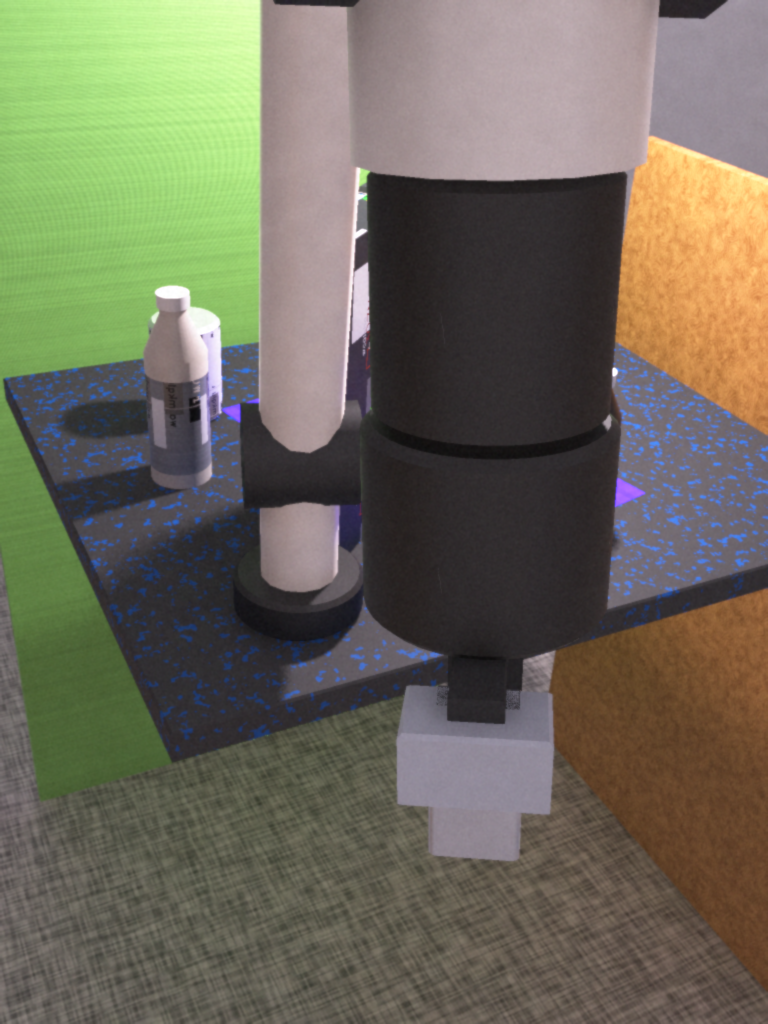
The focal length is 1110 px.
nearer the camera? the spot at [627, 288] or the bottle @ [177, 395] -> From the camera's viewpoint, the closer of the spot at [627, 288] and the bottle @ [177, 395] is the bottle @ [177, 395].
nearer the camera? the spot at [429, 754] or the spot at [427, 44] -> From the camera's viewpoint, the closer of the spot at [429, 754] and the spot at [427, 44] is the spot at [427, 44].
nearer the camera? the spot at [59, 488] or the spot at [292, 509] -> From the camera's viewpoint, the closer of the spot at [59, 488] and the spot at [292, 509] is the spot at [292, 509].
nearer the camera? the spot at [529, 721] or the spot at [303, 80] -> From the camera's viewpoint, the closer of the spot at [529, 721] and the spot at [303, 80] is the spot at [529, 721].
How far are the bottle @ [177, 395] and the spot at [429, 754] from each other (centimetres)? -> The distance from the bottle @ [177, 395] to the spot at [429, 754] is 82.8 cm.
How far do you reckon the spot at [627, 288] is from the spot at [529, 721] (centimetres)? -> The spot at [529, 721] lies at a distance from the spot at [627, 288] of about 144.8 cm.
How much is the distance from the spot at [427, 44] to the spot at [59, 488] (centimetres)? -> The 3D distance between the spot at [427, 44] and the spot at [59, 488] comes to 92.6 cm.
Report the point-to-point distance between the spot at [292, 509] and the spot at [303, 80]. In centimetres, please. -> distance from the spot at [292, 509] to the spot at [303, 80] is roughly 32.4 cm
